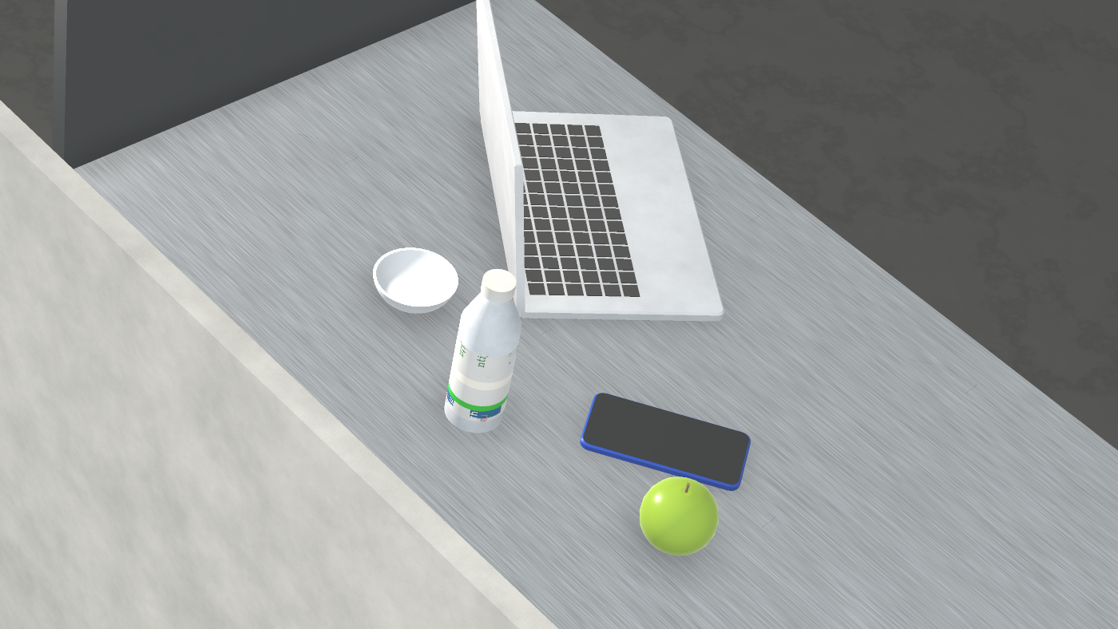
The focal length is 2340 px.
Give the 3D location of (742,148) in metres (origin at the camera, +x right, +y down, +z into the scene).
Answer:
(0.289, -0.261, 3.679)

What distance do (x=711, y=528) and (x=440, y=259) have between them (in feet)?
1.354

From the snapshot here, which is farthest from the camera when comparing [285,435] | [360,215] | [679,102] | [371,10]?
[679,102]

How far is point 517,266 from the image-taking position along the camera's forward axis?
2.223m

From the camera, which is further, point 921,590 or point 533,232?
point 533,232

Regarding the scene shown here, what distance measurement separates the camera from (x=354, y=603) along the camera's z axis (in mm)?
1580

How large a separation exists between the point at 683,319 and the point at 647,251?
0.093m

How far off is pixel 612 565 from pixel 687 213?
1.587 feet

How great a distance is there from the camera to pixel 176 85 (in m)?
2.360

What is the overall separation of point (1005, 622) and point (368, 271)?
0.695 m

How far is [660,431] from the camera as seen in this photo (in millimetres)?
2183

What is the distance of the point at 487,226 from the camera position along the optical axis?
236.5 centimetres

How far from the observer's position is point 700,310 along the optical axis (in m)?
2.308

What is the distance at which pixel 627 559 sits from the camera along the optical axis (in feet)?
6.799

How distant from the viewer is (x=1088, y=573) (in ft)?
7.057

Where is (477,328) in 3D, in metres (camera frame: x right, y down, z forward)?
(-0.073, 0.012, 2.073)

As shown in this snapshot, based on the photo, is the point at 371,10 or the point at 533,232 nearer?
the point at 533,232
